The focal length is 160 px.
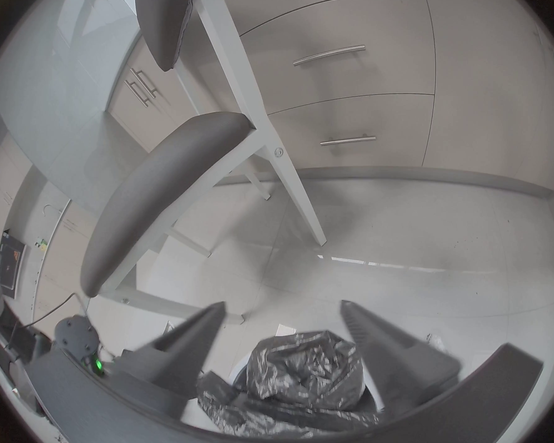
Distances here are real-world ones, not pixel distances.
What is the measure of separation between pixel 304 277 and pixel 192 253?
57.4 centimetres

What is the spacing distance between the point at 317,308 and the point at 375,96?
1.815ft

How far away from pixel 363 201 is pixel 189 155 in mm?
542

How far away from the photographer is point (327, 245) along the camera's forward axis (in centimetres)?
49.8

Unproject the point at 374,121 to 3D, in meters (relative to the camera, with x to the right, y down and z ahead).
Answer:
(0.246, -0.251, 0.327)

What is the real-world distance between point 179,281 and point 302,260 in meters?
0.596

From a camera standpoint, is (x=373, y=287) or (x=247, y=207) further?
(x=247, y=207)

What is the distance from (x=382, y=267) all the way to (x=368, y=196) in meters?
0.259

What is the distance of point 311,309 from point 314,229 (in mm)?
224

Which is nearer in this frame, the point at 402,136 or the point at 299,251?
the point at 402,136

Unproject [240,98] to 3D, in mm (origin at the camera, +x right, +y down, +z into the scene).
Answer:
(-45, -153, 168)

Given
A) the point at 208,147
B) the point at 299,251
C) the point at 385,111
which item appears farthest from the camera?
the point at 299,251

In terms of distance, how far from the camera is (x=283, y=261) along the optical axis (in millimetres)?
528

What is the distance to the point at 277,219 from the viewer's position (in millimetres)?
639

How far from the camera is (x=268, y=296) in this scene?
48.1 centimetres

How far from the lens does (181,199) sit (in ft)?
0.584

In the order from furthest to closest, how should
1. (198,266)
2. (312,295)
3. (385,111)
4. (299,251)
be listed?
(198,266), (299,251), (312,295), (385,111)

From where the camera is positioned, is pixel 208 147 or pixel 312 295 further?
pixel 312 295

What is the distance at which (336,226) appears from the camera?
0.519 meters

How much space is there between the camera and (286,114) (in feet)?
1.316

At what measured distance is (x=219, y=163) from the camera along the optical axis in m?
0.185

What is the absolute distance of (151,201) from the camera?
6.27 inches

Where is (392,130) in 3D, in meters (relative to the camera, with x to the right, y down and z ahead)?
(0.298, -0.233, 0.325)
